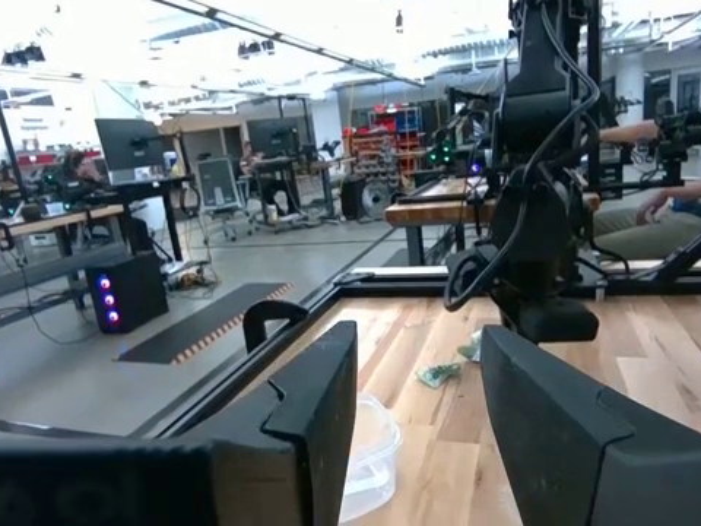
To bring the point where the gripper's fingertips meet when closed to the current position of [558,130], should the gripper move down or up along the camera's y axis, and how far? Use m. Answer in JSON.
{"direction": "up", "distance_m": 0.136}

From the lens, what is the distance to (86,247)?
3771 millimetres

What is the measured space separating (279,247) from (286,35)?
8.041 ft

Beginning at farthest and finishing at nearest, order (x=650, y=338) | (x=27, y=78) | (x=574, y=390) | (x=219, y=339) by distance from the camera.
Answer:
(x=27, y=78)
(x=219, y=339)
(x=650, y=338)
(x=574, y=390)

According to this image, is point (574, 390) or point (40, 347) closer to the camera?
point (574, 390)

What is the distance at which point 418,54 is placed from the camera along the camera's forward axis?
17.377 ft

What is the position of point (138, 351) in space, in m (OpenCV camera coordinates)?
(-1.317, 0.551, 3.025)

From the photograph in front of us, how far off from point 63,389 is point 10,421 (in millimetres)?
307

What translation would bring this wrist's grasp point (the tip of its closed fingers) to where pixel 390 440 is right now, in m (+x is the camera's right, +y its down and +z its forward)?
(0.015, 0.122, 0.266)

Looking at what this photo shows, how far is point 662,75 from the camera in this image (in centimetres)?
454.6

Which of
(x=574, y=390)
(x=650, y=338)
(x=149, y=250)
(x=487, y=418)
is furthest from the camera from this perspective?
(x=149, y=250)

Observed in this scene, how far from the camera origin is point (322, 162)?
5437 mm

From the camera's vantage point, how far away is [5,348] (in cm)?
342.9

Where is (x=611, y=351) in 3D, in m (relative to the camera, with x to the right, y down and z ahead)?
(0.312, 0.106, 0.543)

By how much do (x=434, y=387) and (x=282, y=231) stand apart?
491.9 cm

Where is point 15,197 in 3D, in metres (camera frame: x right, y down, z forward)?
(-2.305, -0.448, 3.404)

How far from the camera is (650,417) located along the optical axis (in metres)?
0.06

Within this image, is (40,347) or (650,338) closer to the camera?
(650,338)

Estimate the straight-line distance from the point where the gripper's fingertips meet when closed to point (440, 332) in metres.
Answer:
0.57

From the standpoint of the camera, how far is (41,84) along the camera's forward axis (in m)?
4.94

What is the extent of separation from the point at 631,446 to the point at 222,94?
6142mm

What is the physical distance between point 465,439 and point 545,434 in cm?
38.4

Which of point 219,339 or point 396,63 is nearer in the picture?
point 219,339

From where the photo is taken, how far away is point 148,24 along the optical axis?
17.473 ft

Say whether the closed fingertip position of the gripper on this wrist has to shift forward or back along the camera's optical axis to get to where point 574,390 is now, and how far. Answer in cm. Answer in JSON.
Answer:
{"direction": "back", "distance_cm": 3.9}

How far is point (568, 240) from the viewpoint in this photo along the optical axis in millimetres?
374

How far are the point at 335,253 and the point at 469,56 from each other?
280.6cm
